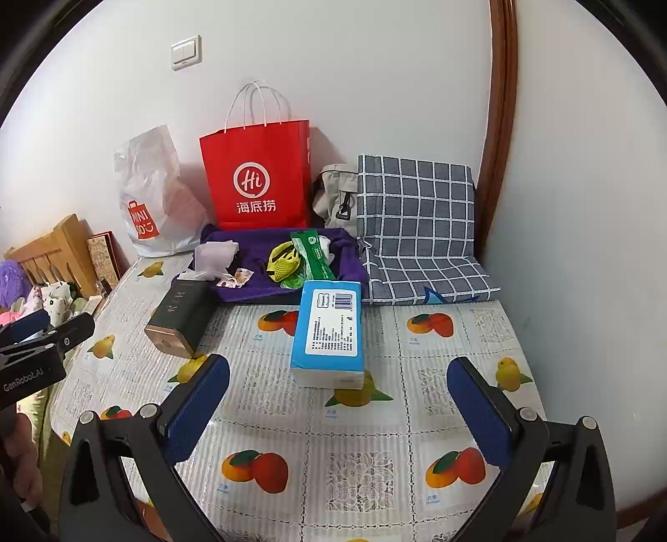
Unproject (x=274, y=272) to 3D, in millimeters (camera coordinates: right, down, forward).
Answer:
(-115, -20, 445)

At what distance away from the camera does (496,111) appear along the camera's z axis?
459 mm

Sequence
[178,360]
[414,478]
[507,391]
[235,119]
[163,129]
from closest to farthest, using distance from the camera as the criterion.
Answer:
[414,478]
[507,391]
[178,360]
[163,129]
[235,119]

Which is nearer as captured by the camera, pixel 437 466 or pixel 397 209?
pixel 437 466

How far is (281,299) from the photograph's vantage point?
0.433m

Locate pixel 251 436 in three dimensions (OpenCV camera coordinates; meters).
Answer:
(-0.111, 0.193, 0.268)

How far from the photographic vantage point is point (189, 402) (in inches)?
2.81

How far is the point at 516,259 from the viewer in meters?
0.543

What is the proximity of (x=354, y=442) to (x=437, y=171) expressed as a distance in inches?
20.82

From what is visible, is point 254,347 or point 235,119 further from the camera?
point 235,119

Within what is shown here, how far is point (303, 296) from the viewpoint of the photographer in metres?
0.379

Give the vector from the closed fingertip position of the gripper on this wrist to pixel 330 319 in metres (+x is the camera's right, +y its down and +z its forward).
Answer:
(-0.014, 0.013, 0.215)

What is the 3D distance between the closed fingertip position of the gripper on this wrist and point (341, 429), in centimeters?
21.0

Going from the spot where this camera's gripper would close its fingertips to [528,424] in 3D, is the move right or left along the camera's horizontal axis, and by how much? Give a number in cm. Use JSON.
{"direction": "right", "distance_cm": 5.8}

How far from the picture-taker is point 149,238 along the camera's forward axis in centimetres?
49.2

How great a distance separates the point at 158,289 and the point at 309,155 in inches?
18.60

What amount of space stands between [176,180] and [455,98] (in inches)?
28.32

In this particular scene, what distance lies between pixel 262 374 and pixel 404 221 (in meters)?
0.391

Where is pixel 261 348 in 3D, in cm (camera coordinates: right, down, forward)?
(-12.1, 10.1, 37.4)

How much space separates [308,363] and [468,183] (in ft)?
1.638

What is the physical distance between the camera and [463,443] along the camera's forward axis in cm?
25.5

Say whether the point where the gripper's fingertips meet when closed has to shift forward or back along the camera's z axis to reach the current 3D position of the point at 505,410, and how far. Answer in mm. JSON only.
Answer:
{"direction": "back", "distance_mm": 65}

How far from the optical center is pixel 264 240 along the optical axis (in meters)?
0.579

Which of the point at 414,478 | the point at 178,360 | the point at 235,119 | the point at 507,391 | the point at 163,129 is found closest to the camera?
the point at 414,478

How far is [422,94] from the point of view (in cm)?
48.4

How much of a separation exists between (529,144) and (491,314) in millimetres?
422
